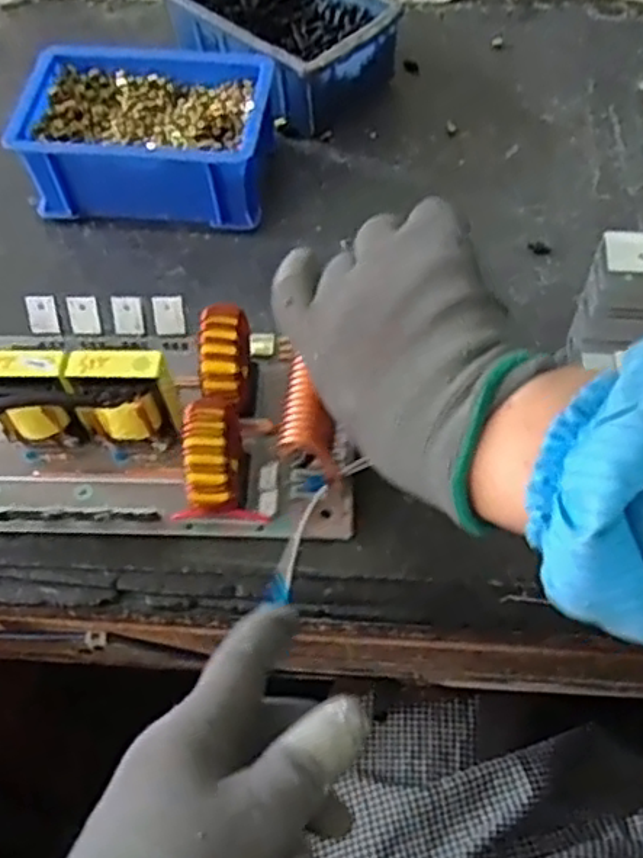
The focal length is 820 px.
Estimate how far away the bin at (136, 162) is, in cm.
51.6
